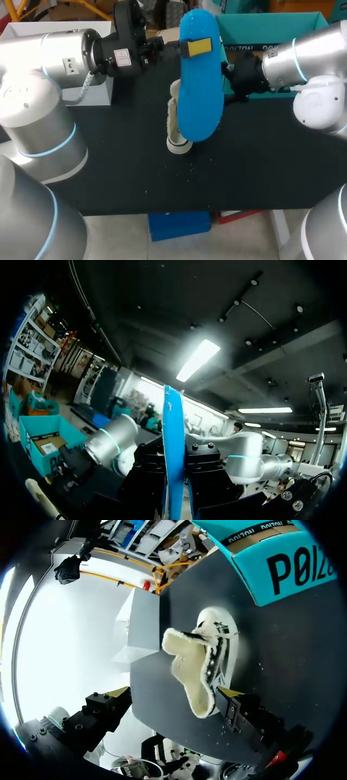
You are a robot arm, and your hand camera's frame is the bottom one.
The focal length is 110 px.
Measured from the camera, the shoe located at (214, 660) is 19.1 centimeters away.
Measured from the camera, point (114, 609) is 153.4 centimeters away.
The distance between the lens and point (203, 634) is 19.8 centimeters.
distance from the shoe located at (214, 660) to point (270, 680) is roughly 13.0 centimeters
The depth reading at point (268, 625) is 17.5 centimeters.
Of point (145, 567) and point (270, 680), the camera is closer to point (270, 680).
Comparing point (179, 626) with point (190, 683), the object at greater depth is point (179, 626).
